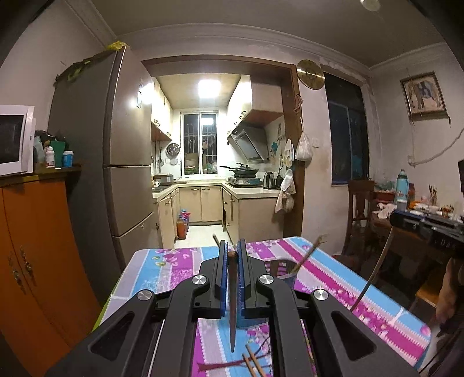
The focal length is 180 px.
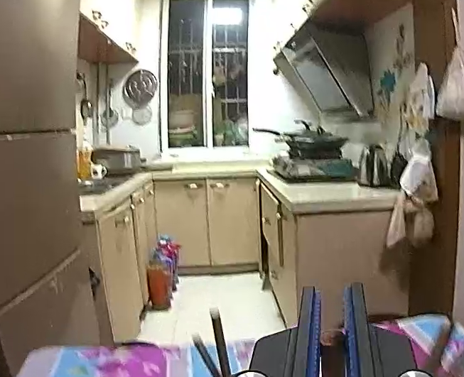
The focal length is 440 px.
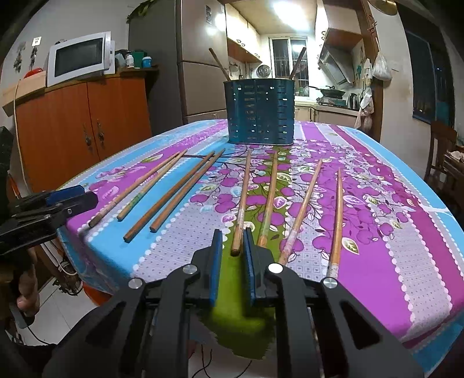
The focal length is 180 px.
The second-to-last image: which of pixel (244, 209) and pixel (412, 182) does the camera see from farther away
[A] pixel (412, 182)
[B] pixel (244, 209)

B

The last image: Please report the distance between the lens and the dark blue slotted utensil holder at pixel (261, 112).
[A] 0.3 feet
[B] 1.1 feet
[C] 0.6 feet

B

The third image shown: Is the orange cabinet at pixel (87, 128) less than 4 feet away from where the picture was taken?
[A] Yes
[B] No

A

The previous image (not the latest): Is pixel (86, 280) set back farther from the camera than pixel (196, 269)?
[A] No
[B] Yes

A

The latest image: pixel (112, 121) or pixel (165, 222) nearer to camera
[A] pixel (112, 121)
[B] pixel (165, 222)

B

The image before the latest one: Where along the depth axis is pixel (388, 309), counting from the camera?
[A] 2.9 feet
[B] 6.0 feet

B

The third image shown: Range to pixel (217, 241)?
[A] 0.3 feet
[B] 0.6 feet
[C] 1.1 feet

A

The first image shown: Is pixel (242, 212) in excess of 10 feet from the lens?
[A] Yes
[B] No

B

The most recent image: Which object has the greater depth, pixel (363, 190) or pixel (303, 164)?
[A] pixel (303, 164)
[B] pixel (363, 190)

A

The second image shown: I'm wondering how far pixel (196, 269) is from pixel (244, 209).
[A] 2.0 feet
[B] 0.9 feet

A

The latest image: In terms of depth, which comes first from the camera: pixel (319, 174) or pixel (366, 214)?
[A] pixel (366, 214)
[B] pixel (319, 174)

A

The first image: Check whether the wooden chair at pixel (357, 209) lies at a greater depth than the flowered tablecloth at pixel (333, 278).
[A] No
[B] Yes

B

